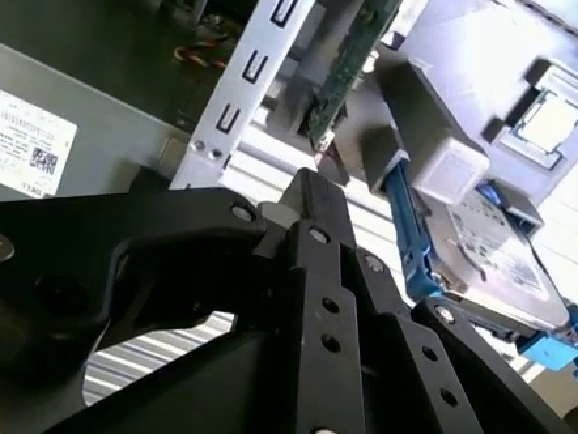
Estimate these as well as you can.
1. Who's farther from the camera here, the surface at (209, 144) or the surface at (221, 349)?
the surface at (209, 144)
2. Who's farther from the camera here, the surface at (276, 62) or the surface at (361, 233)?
the surface at (361, 233)
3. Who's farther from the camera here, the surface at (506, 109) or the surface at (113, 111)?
the surface at (506, 109)
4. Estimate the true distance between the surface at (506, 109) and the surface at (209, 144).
24.6 cm
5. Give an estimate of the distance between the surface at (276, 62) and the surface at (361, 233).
26.0 cm
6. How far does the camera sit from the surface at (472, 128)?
36.4 cm
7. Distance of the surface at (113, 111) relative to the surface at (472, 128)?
25.6 cm
